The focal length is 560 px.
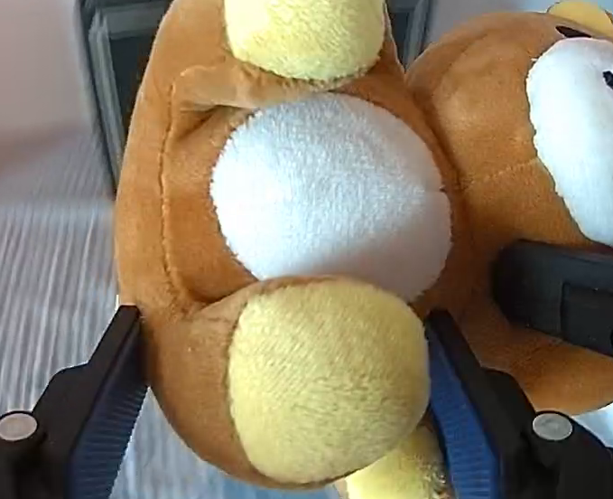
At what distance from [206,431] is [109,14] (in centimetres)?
35.9

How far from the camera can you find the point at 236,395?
92mm

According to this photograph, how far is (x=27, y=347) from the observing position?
12.87 inches

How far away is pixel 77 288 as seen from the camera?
1.190 ft

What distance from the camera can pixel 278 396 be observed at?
0.09 metres

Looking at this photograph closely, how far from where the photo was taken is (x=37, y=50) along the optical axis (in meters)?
0.48

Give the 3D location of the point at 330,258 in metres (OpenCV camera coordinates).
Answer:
(0.004, 0.002, 0.103)

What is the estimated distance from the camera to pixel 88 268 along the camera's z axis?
377 millimetres

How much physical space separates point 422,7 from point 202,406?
1.374 ft

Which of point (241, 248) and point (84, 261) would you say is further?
point (84, 261)

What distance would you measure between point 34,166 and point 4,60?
13.1 cm

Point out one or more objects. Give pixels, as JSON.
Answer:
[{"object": "brown plush bear", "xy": [326, 198]}]

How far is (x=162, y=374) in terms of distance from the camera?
0.10 metres

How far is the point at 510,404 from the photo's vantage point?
0.282ft

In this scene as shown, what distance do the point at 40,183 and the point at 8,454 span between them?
1.368 feet

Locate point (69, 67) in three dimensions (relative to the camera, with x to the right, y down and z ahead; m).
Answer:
(-0.240, -0.179, 0.502)

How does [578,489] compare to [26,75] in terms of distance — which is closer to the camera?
[578,489]
